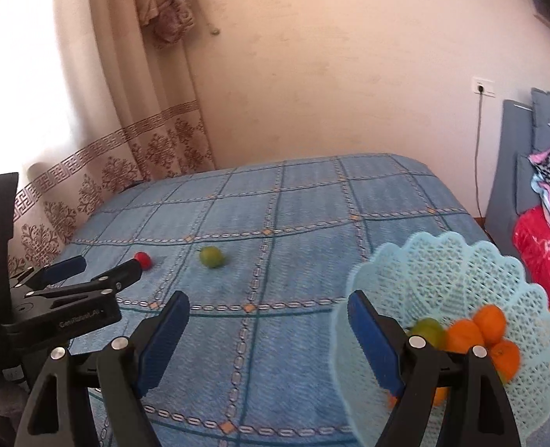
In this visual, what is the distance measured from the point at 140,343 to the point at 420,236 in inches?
8.74

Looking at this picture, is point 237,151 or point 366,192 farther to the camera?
point 237,151

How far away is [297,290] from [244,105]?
1.059 meters

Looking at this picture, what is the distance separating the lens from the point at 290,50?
88.4cm

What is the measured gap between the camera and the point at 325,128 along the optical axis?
3.551 ft

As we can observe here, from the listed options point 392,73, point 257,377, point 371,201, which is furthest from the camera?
point 392,73

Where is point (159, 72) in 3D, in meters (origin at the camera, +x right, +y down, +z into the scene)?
(-0.523, -0.701, 0.849)

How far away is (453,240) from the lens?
0.606 ft

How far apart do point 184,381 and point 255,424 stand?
0.080m

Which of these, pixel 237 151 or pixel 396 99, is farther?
pixel 237 151

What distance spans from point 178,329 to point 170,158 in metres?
0.878

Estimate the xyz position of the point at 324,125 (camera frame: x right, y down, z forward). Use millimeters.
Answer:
(243, -472, 1075)

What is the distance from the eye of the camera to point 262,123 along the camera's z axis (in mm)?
1112

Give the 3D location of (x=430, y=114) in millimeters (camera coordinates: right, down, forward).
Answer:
(786, -551, 926)

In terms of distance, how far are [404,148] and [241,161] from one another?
0.863 m

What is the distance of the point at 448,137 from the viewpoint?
3.164 ft

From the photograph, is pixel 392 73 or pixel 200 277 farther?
pixel 392 73

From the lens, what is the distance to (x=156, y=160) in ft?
2.665

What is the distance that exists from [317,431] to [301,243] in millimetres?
220

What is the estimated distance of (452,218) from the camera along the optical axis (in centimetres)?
28.3

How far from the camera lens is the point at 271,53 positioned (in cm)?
90.2

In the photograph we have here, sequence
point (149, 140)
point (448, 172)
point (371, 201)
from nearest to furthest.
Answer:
point (371, 201)
point (149, 140)
point (448, 172)

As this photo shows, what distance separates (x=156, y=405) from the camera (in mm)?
153
